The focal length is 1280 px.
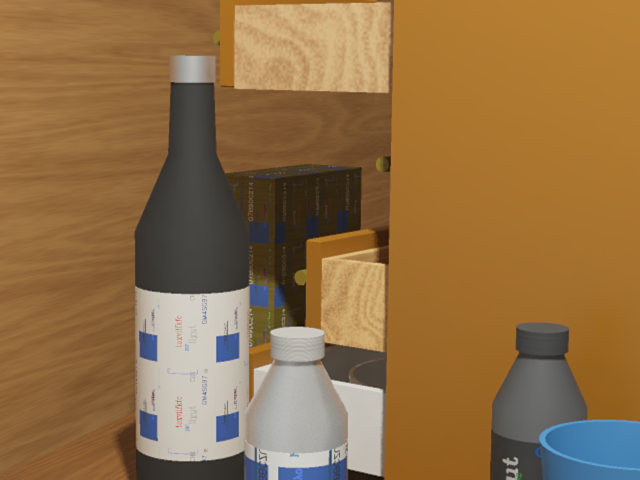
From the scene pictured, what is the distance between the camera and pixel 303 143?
150.2 cm

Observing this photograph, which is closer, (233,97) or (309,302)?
(309,302)

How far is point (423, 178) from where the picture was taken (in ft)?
2.694

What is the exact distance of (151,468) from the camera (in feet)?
2.773

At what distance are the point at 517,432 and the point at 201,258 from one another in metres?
0.232

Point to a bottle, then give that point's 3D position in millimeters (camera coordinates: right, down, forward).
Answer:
[533, 401], at (119, 90, 718)

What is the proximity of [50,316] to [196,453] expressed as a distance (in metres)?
0.261

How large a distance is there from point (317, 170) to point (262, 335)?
0.533ft

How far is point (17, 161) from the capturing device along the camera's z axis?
0.988 metres

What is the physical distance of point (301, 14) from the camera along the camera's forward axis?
0.891 m

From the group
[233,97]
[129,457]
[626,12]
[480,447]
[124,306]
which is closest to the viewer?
[626,12]

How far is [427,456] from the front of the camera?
2.760 feet

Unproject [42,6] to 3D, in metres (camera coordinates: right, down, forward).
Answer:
(-0.217, -0.183, 1.006)

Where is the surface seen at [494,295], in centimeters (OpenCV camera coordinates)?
(10.9, 3.5, 80.0)

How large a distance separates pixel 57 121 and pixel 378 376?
32.9cm

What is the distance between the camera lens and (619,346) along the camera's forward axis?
756 millimetres

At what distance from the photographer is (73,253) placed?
3.505 feet

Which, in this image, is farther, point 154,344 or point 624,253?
point 154,344
